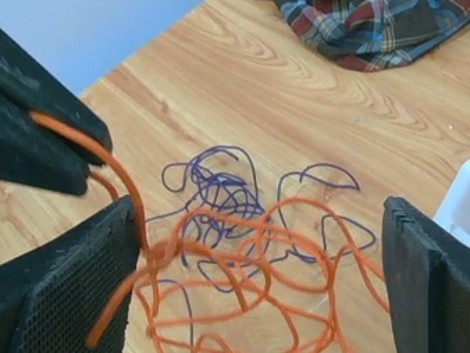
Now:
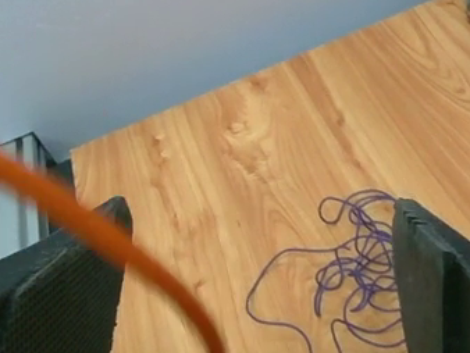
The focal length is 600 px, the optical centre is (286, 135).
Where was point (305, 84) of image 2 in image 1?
[125, 89]
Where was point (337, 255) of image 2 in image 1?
[188, 212]
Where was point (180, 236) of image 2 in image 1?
hidden
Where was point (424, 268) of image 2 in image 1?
on the gripper
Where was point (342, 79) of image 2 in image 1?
[158, 75]
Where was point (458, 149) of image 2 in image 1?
[270, 97]
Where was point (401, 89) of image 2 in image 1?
[210, 67]
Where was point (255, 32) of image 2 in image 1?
[66, 60]
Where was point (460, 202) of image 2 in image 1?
[283, 136]
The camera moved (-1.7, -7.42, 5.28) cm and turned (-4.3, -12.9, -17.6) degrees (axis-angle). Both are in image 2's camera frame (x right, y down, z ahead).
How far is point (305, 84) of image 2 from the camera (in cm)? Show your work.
In image 1: (125, 89)
Lens distortion: small
Without the rotation = (125, 89) rotated by (4.3, 12.9, 17.6) degrees = (288, 21)
Disparity in y = 21 - 84 = -63 px
Pixels from centre = 21 - 135 = -114 px
Depth = (focal length × move down - pixels from centre × move ahead) / disparity = (600 × (-7.42) - (-114) × 5.28) / (-63) = (-4452 - (-601.92)) / (-63) = -3850.08 / (-63) = 61.1 cm
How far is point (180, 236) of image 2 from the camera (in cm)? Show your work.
In image 1: hidden, so can't triangulate
Depth ≈ 51.2 cm
